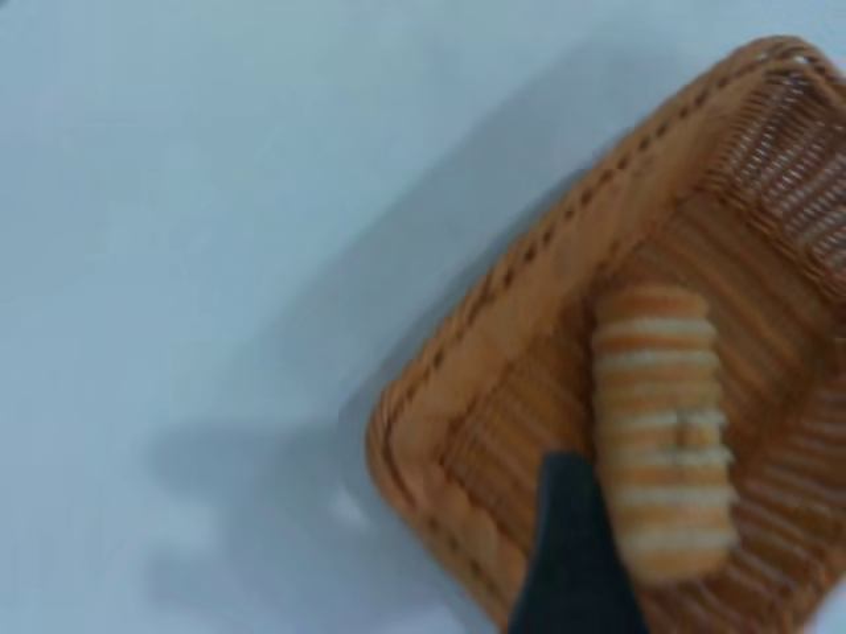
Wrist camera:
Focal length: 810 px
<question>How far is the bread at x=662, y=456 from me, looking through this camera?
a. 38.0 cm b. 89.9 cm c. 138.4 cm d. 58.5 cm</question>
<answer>a.</answer>
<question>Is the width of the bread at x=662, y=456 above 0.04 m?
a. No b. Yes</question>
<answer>b.</answer>
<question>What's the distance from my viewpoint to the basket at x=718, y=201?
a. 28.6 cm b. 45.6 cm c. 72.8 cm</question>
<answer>b.</answer>
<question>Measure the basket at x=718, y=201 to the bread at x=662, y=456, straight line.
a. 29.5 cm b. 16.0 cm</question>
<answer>b.</answer>
